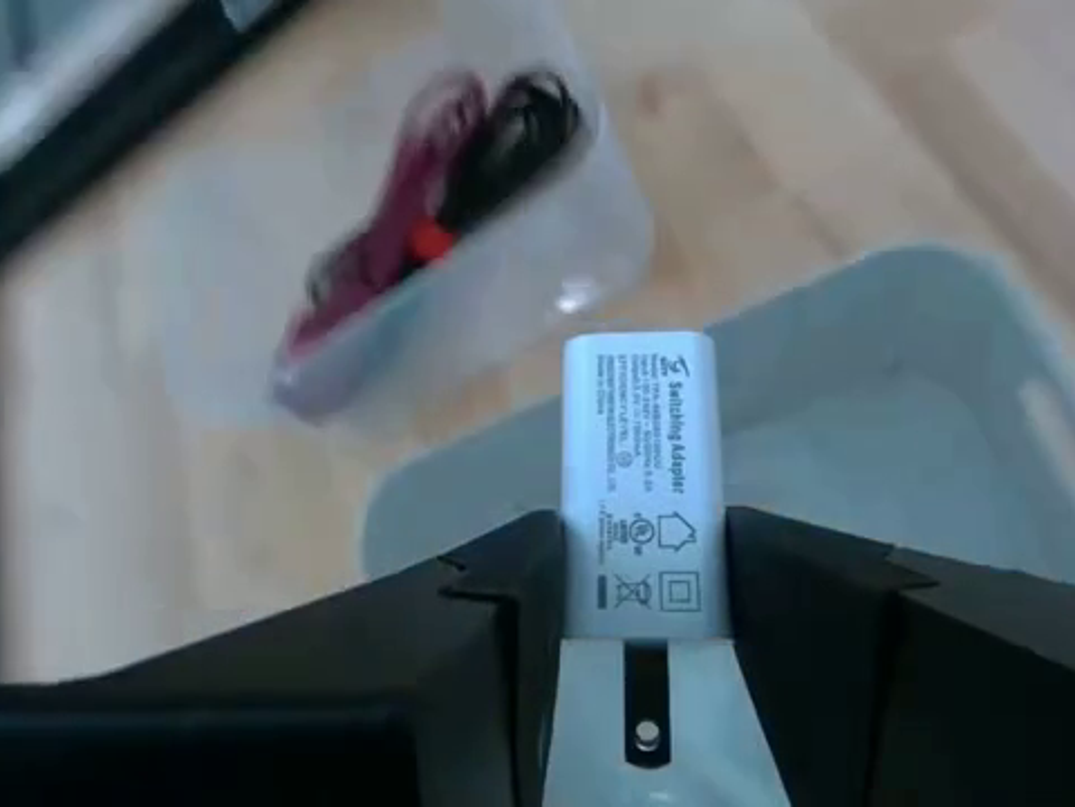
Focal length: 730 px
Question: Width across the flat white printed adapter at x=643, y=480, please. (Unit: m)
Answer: 0.022 m

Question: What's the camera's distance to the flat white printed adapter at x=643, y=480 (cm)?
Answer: 10.1 cm

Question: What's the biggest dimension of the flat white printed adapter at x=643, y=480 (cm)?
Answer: 4.4 cm

